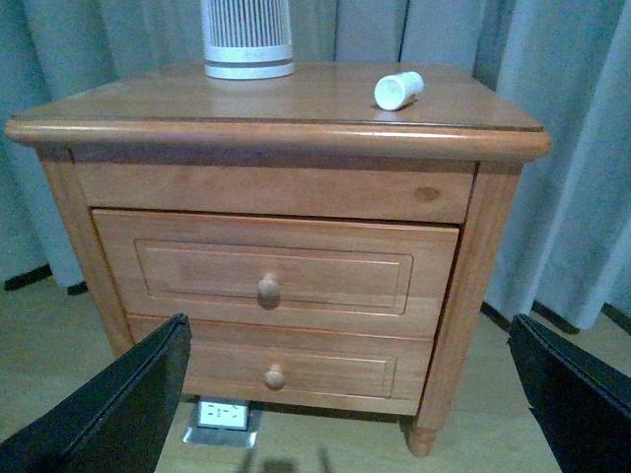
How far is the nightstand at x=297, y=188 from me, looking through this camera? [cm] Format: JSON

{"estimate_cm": 36.4}

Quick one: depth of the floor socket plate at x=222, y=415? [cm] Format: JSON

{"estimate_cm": 61.5}

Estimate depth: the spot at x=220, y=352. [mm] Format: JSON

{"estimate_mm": 500}

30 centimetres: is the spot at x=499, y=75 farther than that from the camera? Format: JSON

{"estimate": true}

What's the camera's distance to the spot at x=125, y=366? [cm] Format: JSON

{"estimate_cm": 7.8}

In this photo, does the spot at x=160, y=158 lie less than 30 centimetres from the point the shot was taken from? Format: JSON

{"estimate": false}

